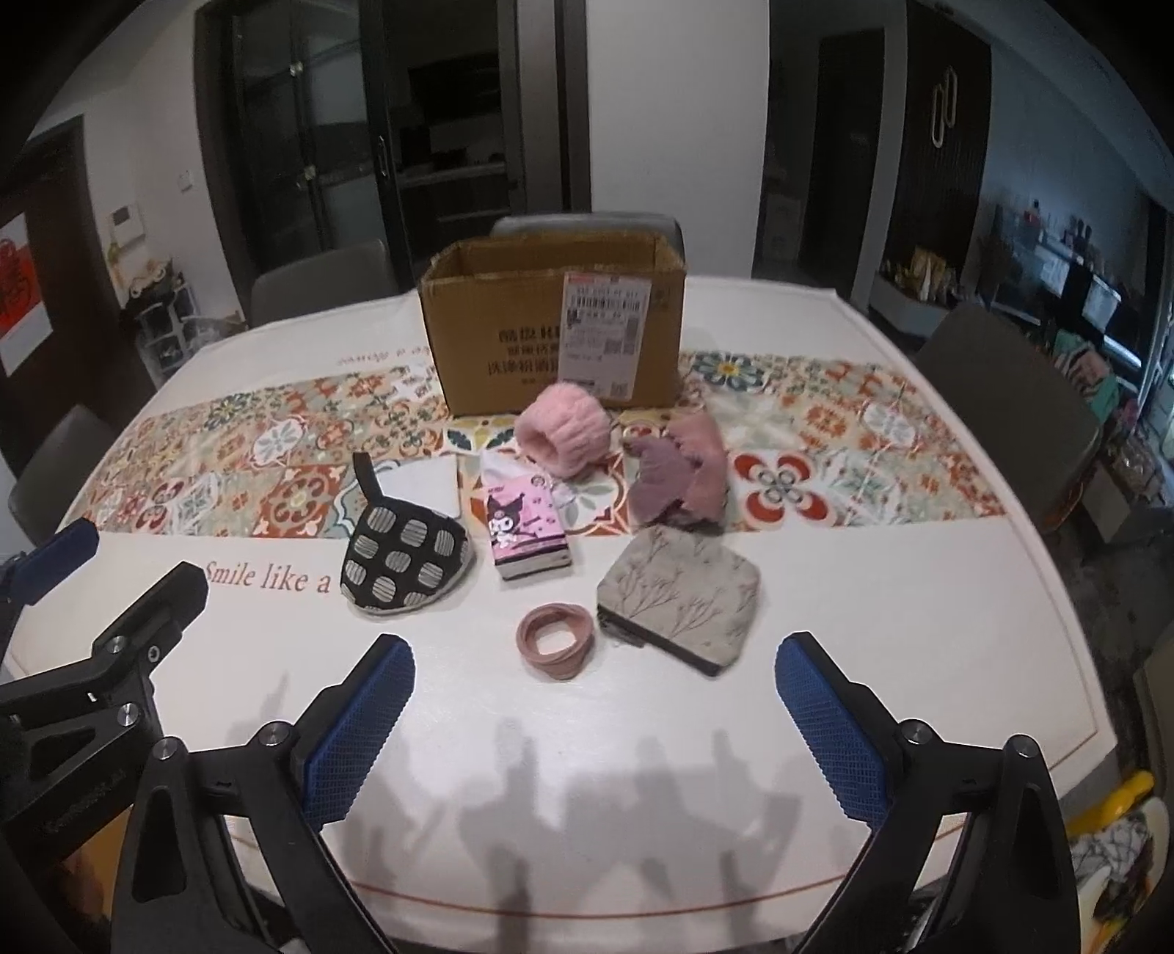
### For my lab report, what is the width of the pink tissue pack in inches? No need to be exact.
2

### Quick one: depth of the pink tissue pack in inches? No need to be exact.
12

### Please report the distance between the lens and the grey branch-print pouch. I need it in inches. No need to be exact.
11

### Estimate the grey branch-print pouch's real width, not how big it looks in the image. I need it in inches. No need to be exact.
4

### Which is more close to camera, the black spotted pot holder or the cardboard box?
black spotted pot holder

### How far are the cardboard box @ (491, 296) and the black spotted pot holder @ (405, 558) from each other in inches? No need to be exact.
9

